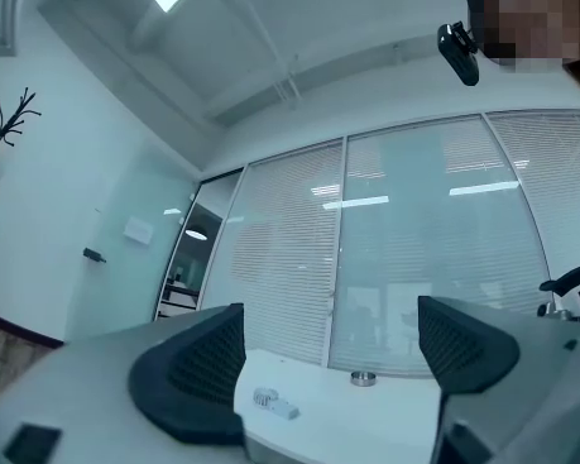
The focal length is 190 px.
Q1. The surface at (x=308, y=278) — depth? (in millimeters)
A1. 1081 millimeters

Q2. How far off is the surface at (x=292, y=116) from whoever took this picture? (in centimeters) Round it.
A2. 187 centimeters

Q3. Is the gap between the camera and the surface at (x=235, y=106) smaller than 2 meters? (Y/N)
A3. N

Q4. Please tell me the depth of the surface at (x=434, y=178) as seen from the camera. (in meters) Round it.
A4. 0.86 meters

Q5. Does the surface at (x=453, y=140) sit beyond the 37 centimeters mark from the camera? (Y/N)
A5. Y

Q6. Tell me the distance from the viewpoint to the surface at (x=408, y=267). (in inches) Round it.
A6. 32 inches

